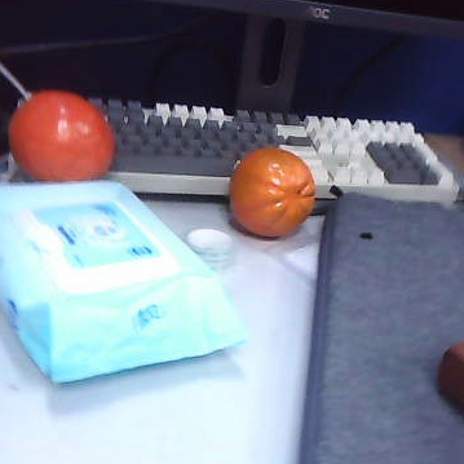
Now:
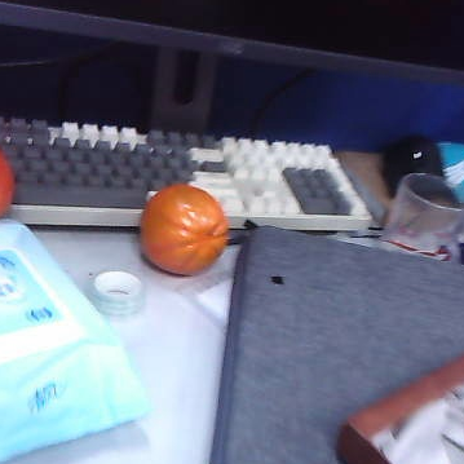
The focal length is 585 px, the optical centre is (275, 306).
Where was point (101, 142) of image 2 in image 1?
[191, 120]
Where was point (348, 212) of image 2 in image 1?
[435, 182]
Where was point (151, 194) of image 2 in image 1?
[240, 161]
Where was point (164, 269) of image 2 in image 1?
[253, 231]
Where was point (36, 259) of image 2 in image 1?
[136, 209]
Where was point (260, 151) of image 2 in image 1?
[344, 128]
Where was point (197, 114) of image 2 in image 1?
[281, 94]
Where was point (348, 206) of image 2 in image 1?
[435, 176]
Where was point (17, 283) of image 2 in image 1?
[119, 226]
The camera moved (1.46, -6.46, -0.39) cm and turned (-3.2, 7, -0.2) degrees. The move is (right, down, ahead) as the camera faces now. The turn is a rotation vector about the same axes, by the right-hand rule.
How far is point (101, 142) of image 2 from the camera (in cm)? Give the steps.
In image 1: (191, 120)
Lens distortion: small
With the camera's turn undone = (191, 120) rotated by (3.2, -7, 0.2) degrees = (115, 77)
Parallax in y = 77 - 142 = -65 px
Pixels from centre = 77 - 306 = -229 px
Depth = (focal length * move down - pixels from centre * move ahead) / parallax = (585 * (-6.46) - (-229) * (-0.39)) / (-65) = (-3779.1 - 89.31) / (-65) = -3868.41 / (-65) = 59.5 cm
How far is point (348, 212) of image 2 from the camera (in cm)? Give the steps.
In image 1: (435, 182)
Lens distortion: small
With the camera's turn undone = (435, 182) rotated by (3.2, -7, 0.2) degrees = (362, 151)
Parallax in y = 151 - 212 = -61 px
Pixels from centre = 151 - 306 = -155 px
Depth = (focal length * move down - pixels from centre * move ahead) / parallax = (585 * (-6.46) - (-155) * (-0.39)) / (-61) = (-3779.1 - 60.45) / (-61) = -3839.55 / (-61) = 62.9 cm
